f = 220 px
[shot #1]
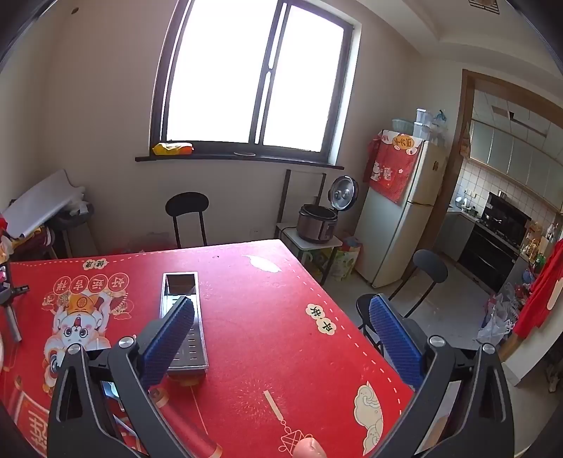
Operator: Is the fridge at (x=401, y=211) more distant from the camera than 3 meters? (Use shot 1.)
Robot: no
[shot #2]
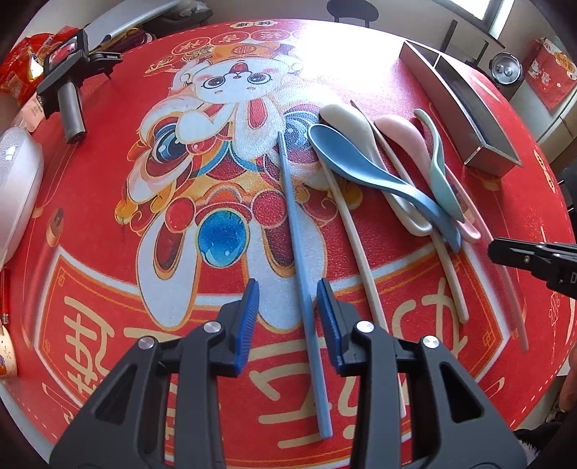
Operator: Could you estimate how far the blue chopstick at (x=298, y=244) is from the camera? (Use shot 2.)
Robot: 0.14 meters
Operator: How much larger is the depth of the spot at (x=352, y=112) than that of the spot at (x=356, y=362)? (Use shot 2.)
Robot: 0.10 meters
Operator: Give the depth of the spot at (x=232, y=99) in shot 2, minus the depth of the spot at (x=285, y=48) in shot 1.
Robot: -0.97 meters
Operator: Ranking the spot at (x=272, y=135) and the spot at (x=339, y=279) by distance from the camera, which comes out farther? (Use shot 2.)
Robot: the spot at (x=272, y=135)
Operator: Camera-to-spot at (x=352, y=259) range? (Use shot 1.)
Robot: 1.87 meters
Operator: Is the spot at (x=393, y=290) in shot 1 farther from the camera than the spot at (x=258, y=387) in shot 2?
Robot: yes
